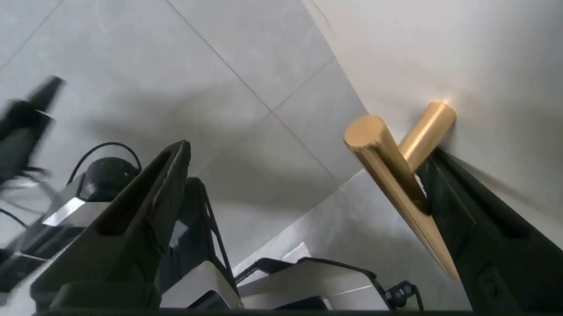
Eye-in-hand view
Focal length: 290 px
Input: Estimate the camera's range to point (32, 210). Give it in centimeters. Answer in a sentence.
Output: Looking through the camera, point (32, 210) is about 63.5 cm away.
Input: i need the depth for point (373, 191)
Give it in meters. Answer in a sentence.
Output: Measured from the camera, point (373, 191) is 0.827 m away.
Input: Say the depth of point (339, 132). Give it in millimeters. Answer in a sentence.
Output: The range from the camera to point (339, 132) is 740 mm.
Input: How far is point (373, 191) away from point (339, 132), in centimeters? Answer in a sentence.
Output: The vector from point (373, 191) to point (339, 132) has a length of 21.9 cm.
